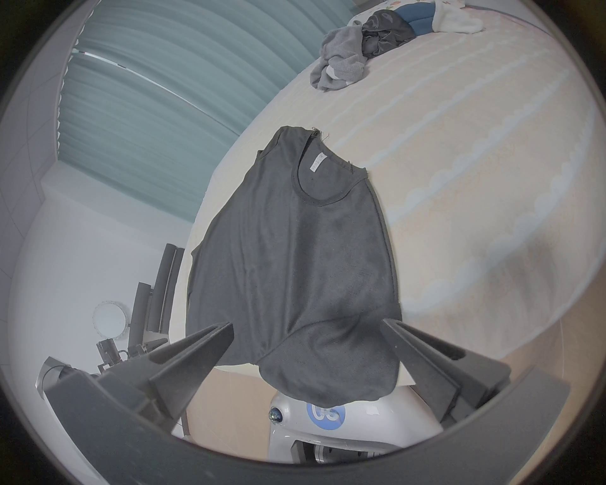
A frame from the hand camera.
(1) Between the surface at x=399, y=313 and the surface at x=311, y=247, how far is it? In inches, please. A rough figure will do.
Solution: 4
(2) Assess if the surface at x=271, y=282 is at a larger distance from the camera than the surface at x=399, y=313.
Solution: yes
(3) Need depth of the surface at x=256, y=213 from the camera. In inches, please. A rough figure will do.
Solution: 12
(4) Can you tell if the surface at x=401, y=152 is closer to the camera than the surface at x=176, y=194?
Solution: yes
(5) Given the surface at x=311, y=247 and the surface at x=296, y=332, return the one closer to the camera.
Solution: surface at x=296, y=332
